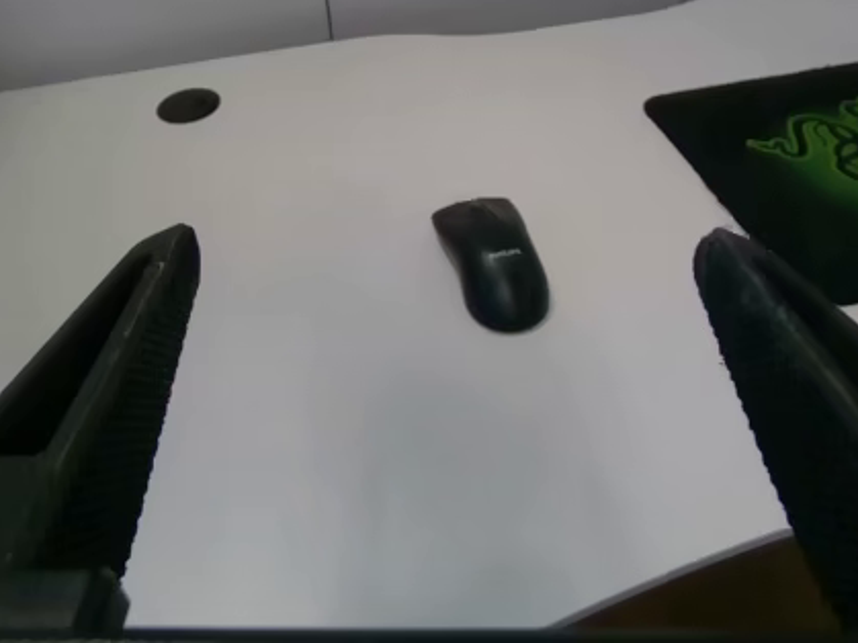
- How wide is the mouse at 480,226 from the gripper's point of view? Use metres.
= 0.049
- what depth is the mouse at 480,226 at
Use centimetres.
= 43.7
